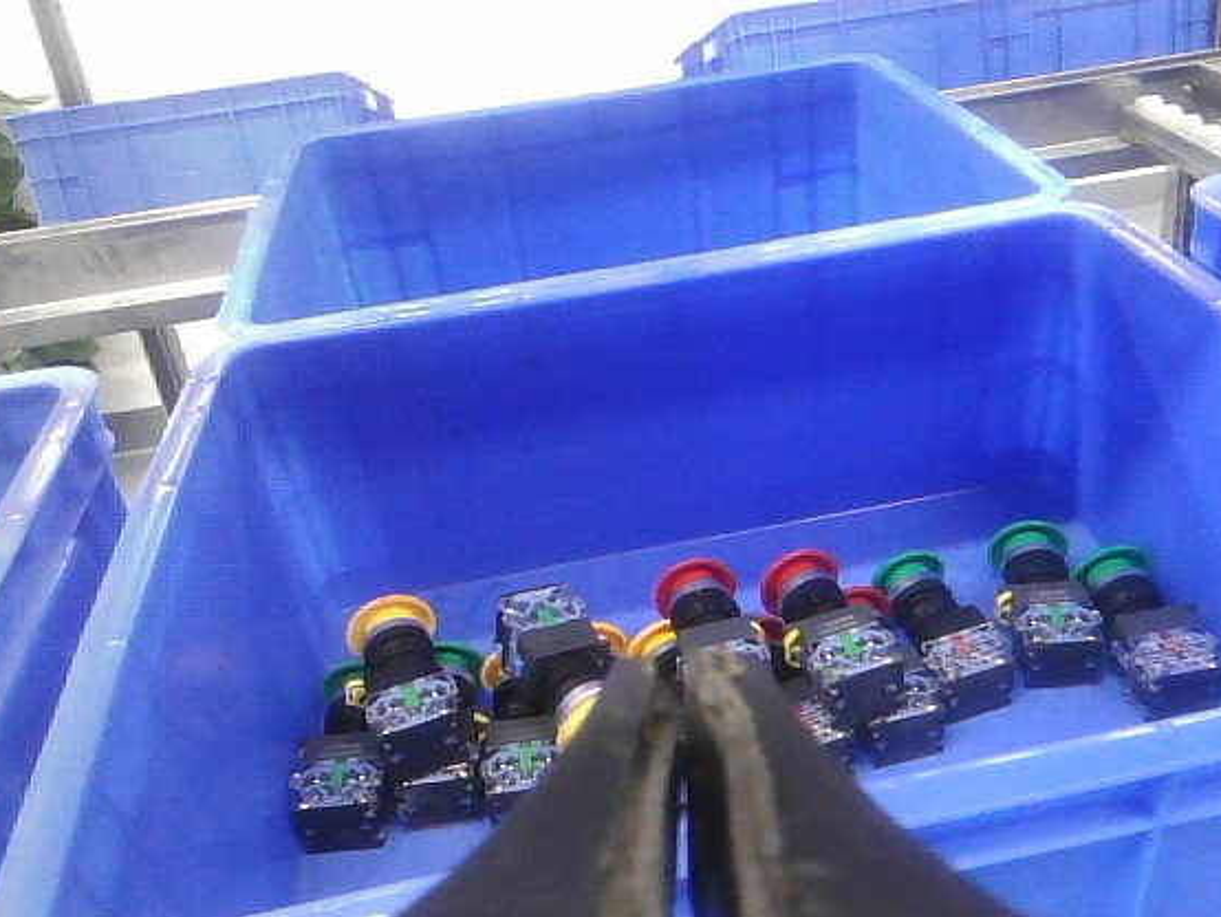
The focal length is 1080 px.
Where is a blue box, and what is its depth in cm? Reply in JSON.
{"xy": [472, 203], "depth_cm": 79.3}
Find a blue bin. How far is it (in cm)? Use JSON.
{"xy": [591, 430], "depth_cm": 54.0}
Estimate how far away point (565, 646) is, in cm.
45.0
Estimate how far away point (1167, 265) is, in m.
0.465
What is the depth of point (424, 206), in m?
0.788
